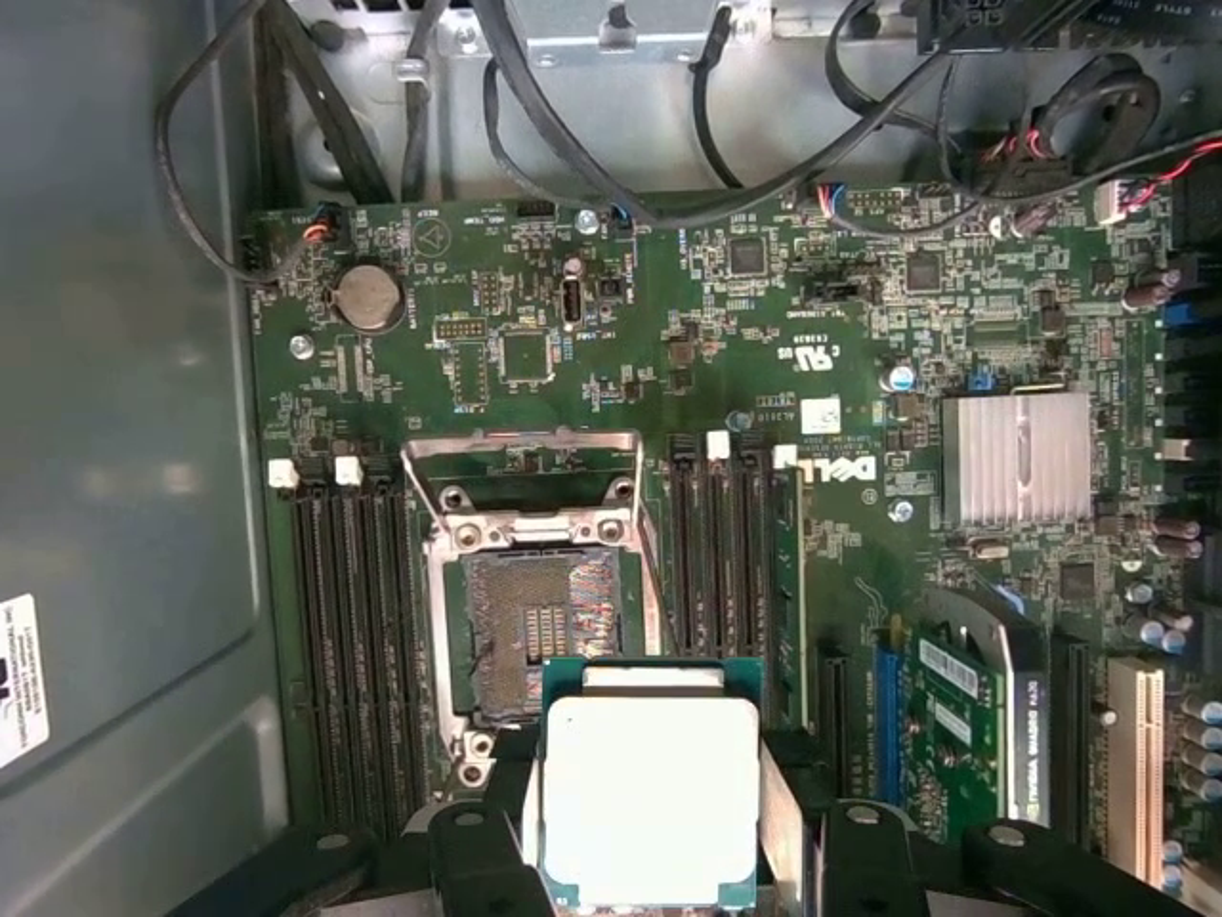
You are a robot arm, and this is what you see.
Measure the width of the finned silver heatsink at (1016, 447) from the image. Answer in m. Format: JSON
=> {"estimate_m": 0.047}
What's the camera depth reading for the motherboard at (787, 440), in m? Format: JSON
=> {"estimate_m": 0.253}
